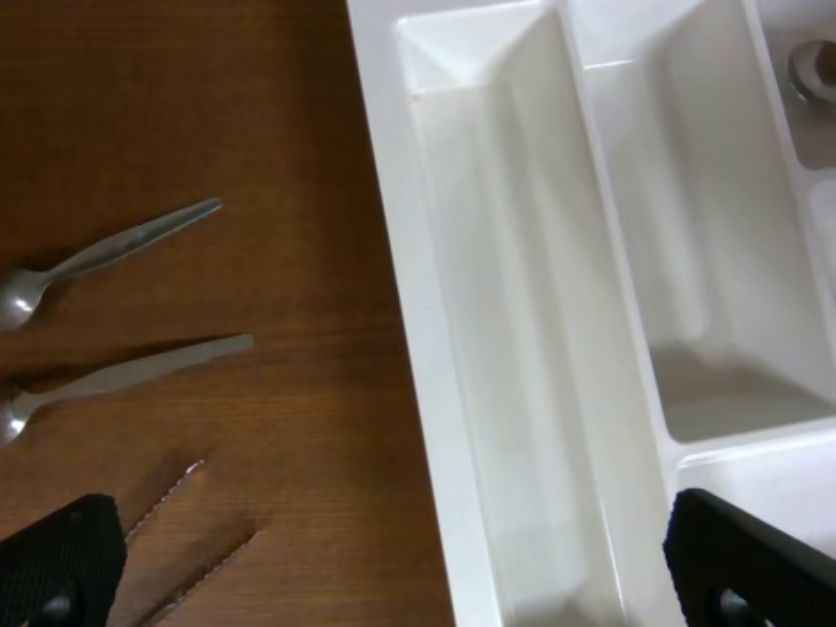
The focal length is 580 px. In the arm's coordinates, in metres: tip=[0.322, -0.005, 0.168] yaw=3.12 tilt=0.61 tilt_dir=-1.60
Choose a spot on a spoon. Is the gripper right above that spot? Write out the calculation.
Spoon: at (9, 299)
Going straight down, the gripper lands at: (393, 449)
Offset right in the image ≈ -0.180 m
Offset up in the image ≈ 0.067 m
Image right, in the arm's axes = (cos(yaw), sin(yaw)) = (cos(3.12), sin(3.12)) = (-1.000, 0.022)
Image up, in the arm's axes = (-sin(yaw), cos(yaw)) = (-0.022, -1.000)
Move = offset right × image right + offset up × image up = -0.180 × (-1.000, 0.022) + 0.067 × (-0.022, -1.000) = (0.179, -0.071) m
Target = tip + move = (0.322, -0.005) + (0.179, -0.071) = (0.501, -0.076) m
Distance to move = √(0.179² + (-0.071)²) = 0.193 m
Lined up (within 0.02 m)? 0.193 ≥ 0.02, so no
